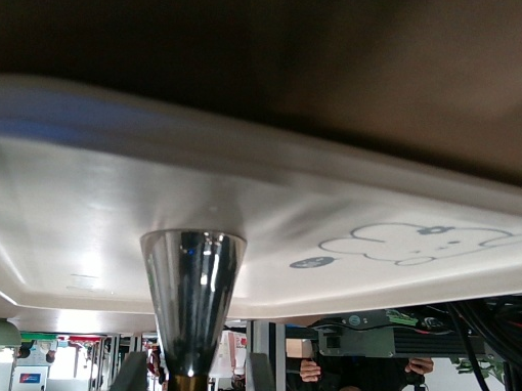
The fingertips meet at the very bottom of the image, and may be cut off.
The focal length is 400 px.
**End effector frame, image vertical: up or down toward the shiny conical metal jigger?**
Looks like up.

